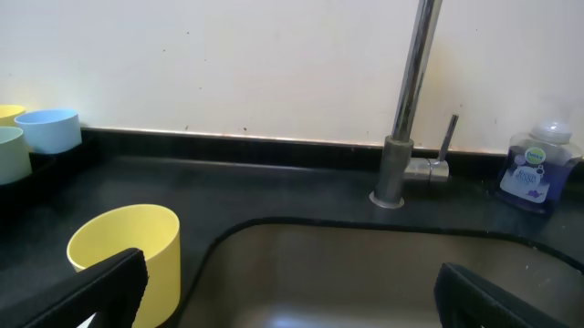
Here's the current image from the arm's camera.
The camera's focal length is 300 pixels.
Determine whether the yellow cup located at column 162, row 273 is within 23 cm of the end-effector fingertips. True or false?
true
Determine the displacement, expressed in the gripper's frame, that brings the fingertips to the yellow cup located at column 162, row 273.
10 cm left / 10 cm down / 9 cm forward
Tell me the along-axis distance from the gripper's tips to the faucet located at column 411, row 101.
29 cm
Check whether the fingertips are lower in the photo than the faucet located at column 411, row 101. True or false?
true
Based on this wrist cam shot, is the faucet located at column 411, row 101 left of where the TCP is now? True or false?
false
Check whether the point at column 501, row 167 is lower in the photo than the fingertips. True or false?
false
